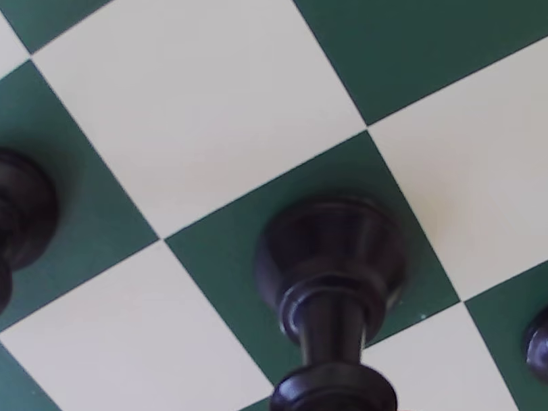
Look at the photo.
Operator: Determine the distance from the spot at (33, 262) to the spot at (383, 293). I need it in centimeters.
Robot: about 6 cm
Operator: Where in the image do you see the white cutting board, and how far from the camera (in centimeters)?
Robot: can't see any white cutting board
Operator: Can you see the board?
Robot: yep
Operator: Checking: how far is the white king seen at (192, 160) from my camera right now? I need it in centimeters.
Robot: not in the image
Operator: Estimate depth: the spot at (365, 38). I need it in centimeters.
Robot: about 12 cm
